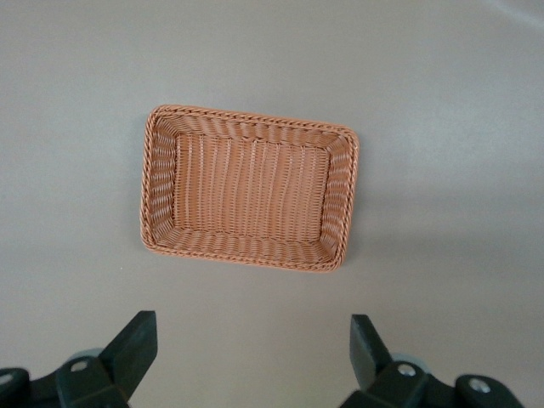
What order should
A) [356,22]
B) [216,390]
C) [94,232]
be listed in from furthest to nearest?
[216,390]
[94,232]
[356,22]

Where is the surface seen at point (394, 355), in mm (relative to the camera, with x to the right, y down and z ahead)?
(234, 288, 637)

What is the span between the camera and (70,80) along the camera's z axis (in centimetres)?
57.1

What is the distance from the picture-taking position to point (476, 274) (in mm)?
618

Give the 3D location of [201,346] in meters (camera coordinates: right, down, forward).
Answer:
(-0.141, 0.268, 0.634)

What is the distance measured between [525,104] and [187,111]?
23.16 inches

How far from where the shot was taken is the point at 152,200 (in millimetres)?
552

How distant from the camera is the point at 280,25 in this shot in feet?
1.841

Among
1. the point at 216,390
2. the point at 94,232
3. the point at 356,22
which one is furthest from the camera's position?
the point at 216,390

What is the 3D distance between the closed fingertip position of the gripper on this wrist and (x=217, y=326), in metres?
0.503

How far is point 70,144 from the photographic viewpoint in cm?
58.5

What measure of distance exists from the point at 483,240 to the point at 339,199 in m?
0.296

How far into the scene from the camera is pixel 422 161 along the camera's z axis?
59.2 centimetres

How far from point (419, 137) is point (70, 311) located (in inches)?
28.64

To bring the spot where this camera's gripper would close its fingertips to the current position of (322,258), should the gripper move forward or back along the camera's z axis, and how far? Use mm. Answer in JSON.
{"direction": "forward", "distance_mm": 402}

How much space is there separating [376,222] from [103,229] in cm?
50.3

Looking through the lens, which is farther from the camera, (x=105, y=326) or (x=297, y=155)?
(x=105, y=326)

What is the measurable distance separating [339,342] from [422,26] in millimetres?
592

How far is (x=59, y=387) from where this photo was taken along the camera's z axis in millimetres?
97

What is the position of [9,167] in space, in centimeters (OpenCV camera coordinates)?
(-47.8, -7.2, 58.9)

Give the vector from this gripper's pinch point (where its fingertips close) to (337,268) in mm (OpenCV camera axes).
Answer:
(116, 40, 393)

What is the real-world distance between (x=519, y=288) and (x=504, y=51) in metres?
0.434

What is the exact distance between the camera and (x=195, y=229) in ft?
1.984

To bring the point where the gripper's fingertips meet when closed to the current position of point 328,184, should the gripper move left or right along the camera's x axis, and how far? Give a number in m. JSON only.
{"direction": "right", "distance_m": 0.107}

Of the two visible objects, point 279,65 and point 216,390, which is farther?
point 216,390

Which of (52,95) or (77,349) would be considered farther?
(77,349)

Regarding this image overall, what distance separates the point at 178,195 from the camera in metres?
0.597
